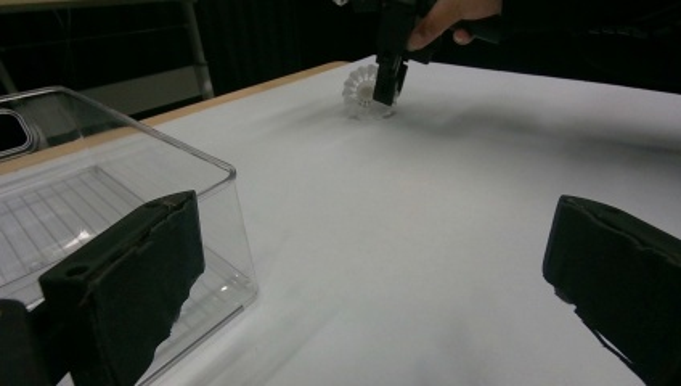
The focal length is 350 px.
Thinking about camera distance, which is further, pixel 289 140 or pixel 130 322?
pixel 289 140

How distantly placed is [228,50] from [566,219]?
2.141 meters

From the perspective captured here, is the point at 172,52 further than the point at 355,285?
Yes

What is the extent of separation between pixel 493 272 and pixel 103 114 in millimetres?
284

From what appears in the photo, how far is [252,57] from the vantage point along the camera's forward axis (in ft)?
6.597

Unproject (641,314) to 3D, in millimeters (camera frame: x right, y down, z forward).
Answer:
(55, 22, 64)

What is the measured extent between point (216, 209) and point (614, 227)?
136mm

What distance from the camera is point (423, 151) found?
34.1 centimetres

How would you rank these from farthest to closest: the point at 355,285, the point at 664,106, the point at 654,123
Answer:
1. the point at 664,106
2. the point at 654,123
3. the point at 355,285

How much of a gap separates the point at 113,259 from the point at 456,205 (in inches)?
9.55

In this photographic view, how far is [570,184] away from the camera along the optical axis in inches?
11.30

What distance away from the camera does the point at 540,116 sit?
1.365ft

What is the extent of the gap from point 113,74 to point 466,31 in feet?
6.634

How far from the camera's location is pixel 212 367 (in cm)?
16.1

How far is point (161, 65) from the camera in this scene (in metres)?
1.892

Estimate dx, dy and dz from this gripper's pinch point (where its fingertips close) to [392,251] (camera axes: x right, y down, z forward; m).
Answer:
(0.024, 0.030, 0.111)

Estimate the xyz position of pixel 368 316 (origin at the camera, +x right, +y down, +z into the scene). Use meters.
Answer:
(0.015, 0.064, 0.184)

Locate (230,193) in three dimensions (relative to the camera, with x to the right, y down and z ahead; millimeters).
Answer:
(-49, 0, 153)

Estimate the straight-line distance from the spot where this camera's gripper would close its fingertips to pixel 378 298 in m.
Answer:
0.095

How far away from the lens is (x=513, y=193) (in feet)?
0.907

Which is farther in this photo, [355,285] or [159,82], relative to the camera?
[159,82]

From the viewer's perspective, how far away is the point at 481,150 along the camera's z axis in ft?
1.125

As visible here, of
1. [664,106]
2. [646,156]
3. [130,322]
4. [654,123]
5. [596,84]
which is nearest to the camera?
[130,322]

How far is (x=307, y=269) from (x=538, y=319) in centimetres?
12.9

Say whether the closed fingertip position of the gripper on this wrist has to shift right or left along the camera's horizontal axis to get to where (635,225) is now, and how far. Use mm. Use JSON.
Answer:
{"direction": "right", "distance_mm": 50}

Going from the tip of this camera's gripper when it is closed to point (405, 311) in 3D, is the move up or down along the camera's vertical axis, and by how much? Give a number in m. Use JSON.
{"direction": "down", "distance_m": 0.055}

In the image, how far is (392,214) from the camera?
10.13 inches
